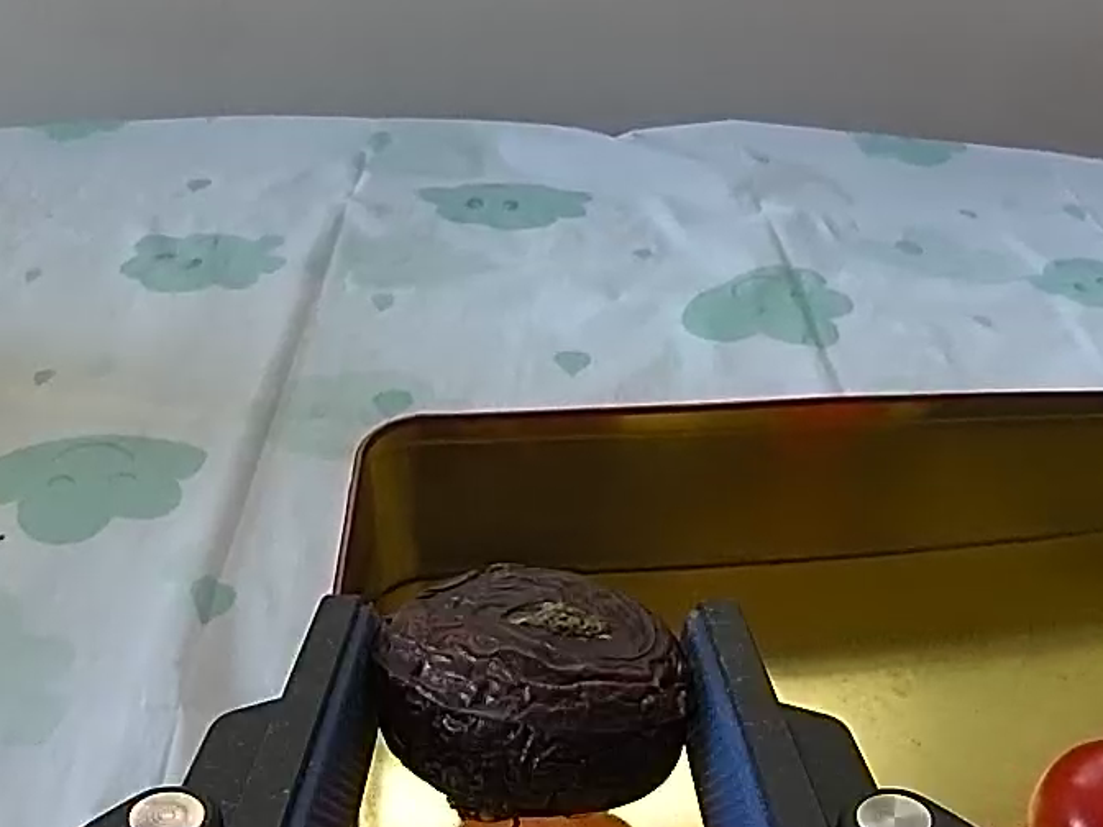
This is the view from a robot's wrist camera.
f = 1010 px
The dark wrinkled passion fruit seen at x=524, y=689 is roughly 3.4 cm across.
